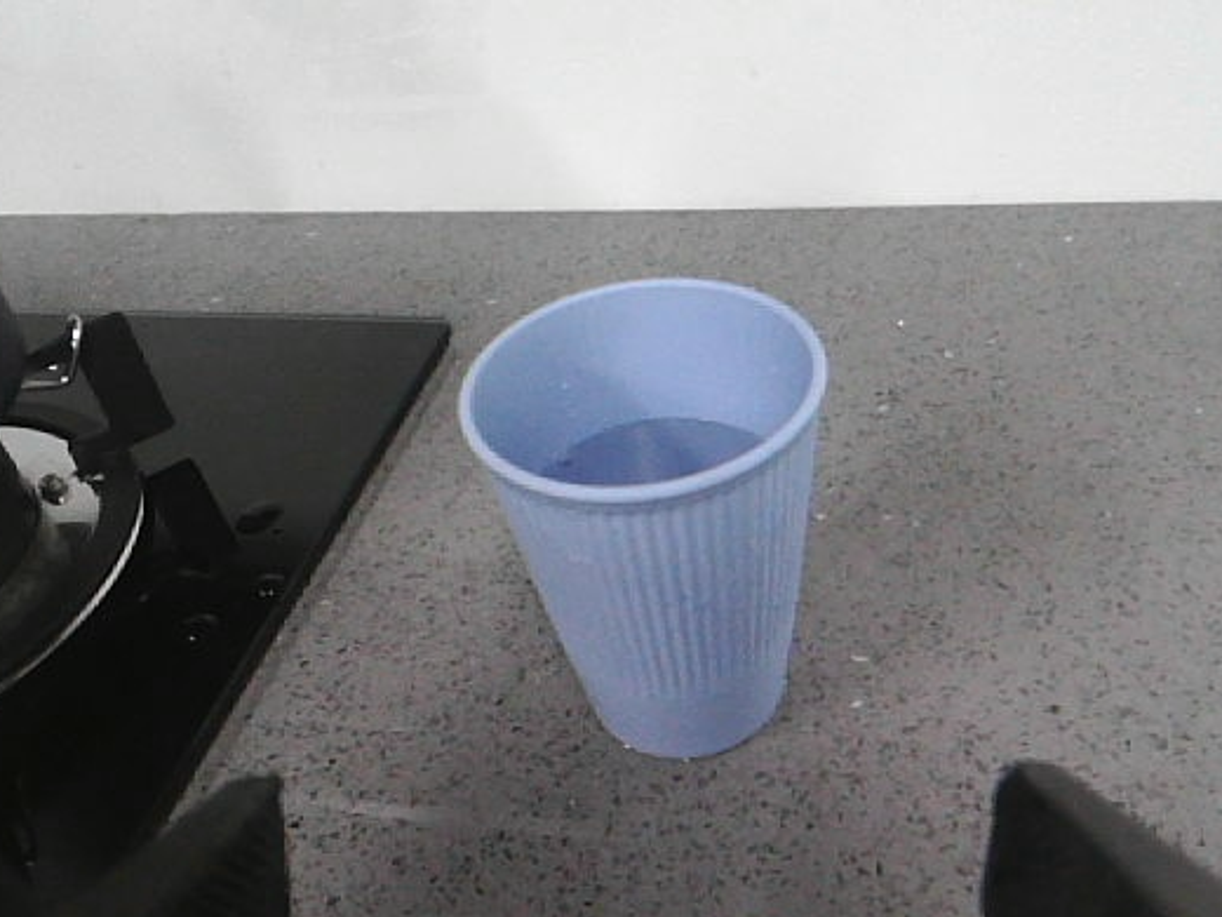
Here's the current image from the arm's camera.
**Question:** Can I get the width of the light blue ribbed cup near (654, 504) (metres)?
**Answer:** ~0.071 metres

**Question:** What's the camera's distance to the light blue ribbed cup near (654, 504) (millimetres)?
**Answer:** ~227 millimetres

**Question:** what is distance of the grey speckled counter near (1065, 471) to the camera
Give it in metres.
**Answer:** ~0.377 metres

